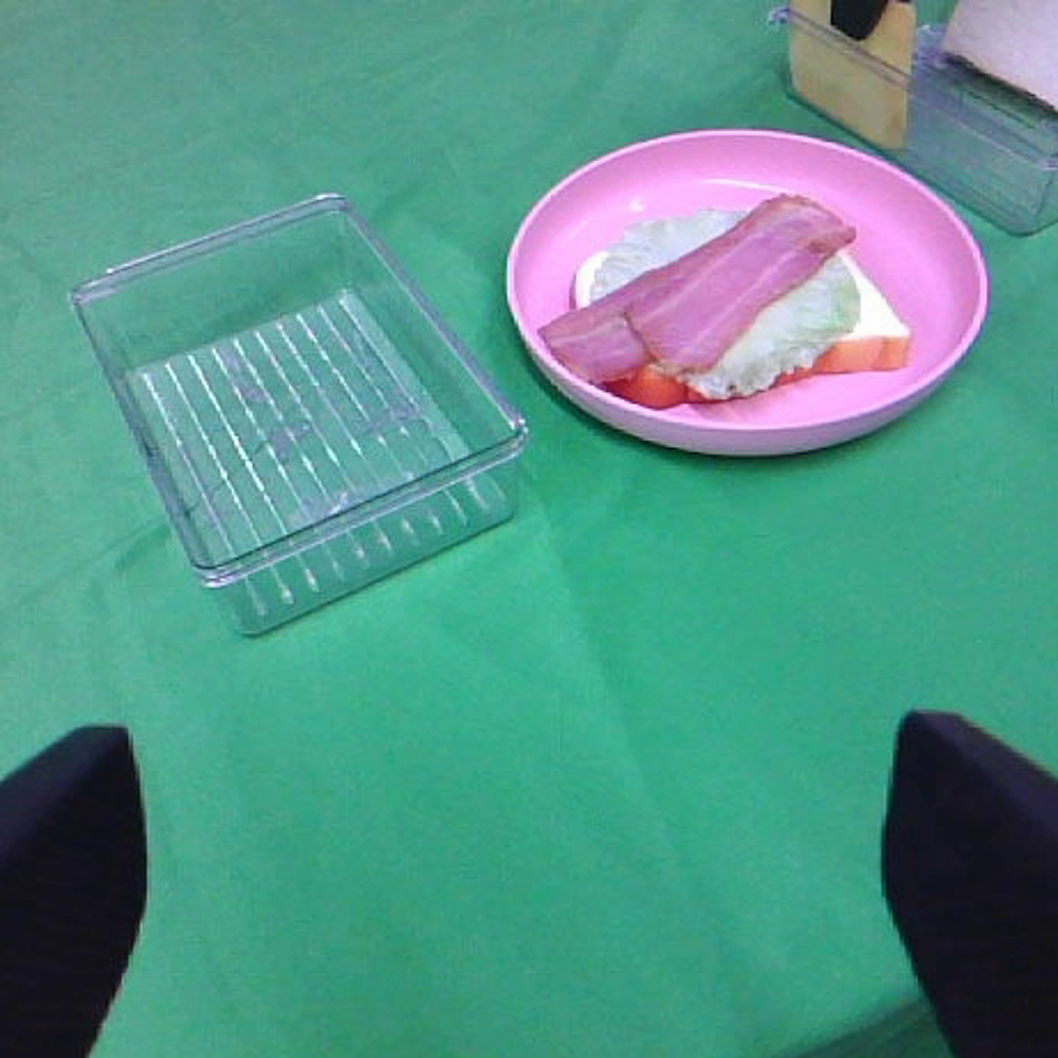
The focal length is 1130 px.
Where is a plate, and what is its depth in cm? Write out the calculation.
Location: (914, 246)
Edges: (508, 292), (988, 292)
Span in the image = 988 − 508 = 480 px
Actual span ≈ 20.8 cm
Distance = focal length × actual span ÷ span in the image = 1130 × 20.8 ÷ 480 = 49.0 cm
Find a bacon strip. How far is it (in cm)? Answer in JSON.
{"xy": [680, 315], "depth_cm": 49.1}
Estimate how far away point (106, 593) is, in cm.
45.3
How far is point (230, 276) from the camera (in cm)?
53.3
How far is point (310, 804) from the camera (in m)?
0.388
